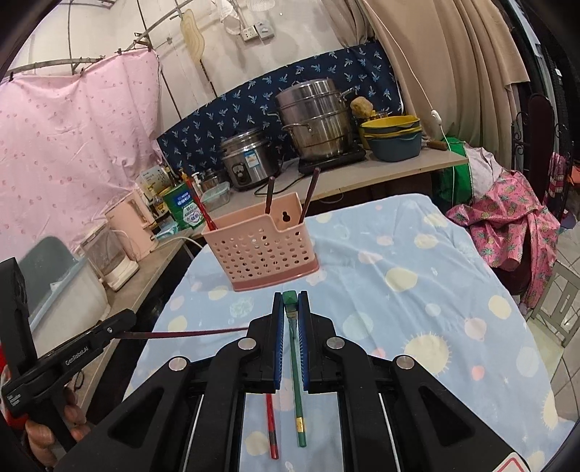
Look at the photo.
1. How wide is the pink utensil basket, so I know how far to open the claw?
[A] 0.060 metres
[B] 0.178 metres
[C] 0.103 metres
[B] 0.178 metres
2. I need the actual distance from the dark red chopstick at [317, 171] to the blue patterned cloth at [190, 146], not the on-screen one.
[A] 0.649 metres
[B] 2.201 metres
[C] 1.195 metres
[D] 4.052 metres
[C] 1.195 metres
3. Which is closer: the pink utensil basket, the dark red chopstick at [317, 171]?
[A] the pink utensil basket
[B] the dark red chopstick
[B] the dark red chopstick
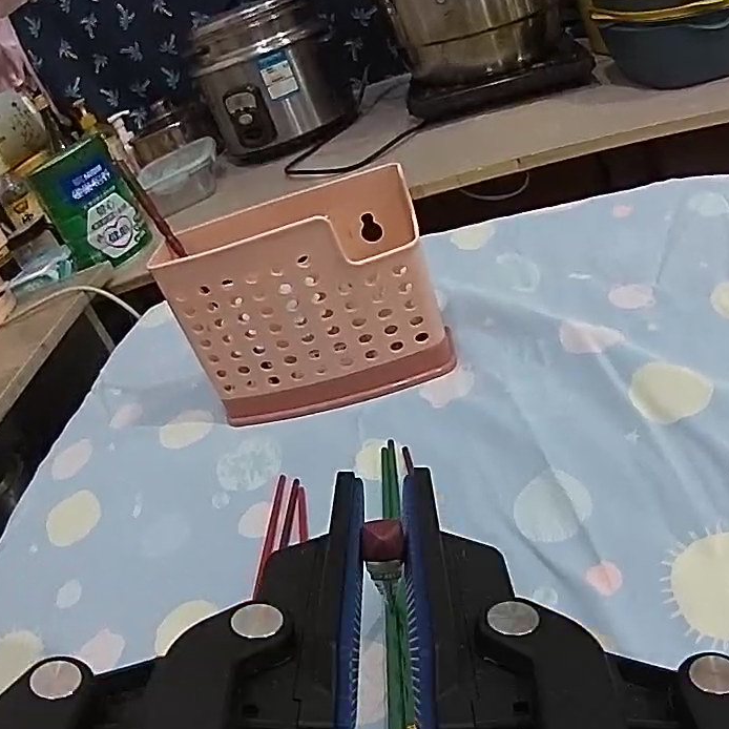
4. How wide is the pink perforated utensil holder, so I know how far to open the claw?
[A] 0.091 metres
[B] 0.178 metres
[B] 0.178 metres
